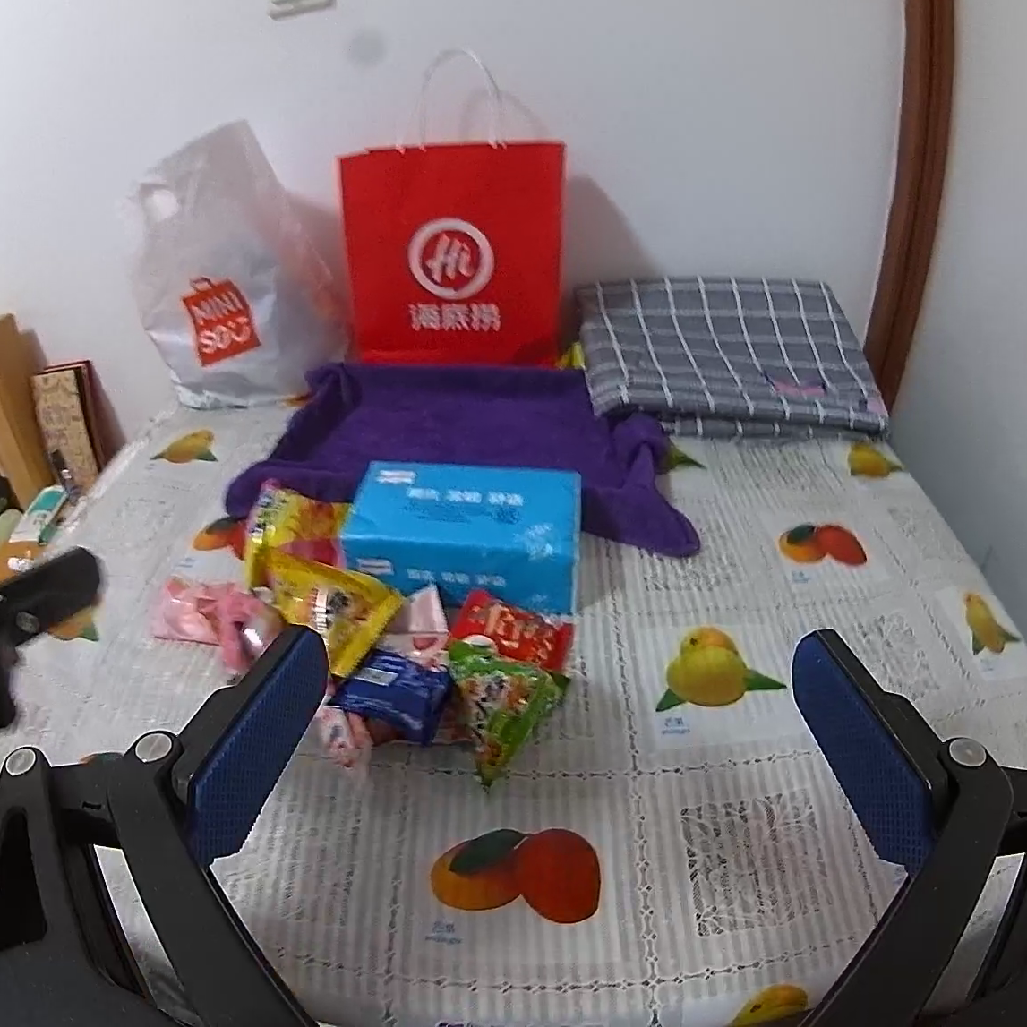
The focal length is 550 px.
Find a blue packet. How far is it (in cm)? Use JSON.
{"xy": [403, 693], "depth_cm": 26.1}
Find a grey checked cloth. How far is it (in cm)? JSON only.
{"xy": [721, 357], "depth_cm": 58.5}
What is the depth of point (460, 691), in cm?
28.6
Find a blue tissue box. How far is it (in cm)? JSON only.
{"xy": [457, 527], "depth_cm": 34.4}
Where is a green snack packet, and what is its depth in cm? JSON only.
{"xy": [507, 697], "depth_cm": 24.7}
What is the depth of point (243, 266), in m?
0.470
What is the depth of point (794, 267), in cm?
66.2
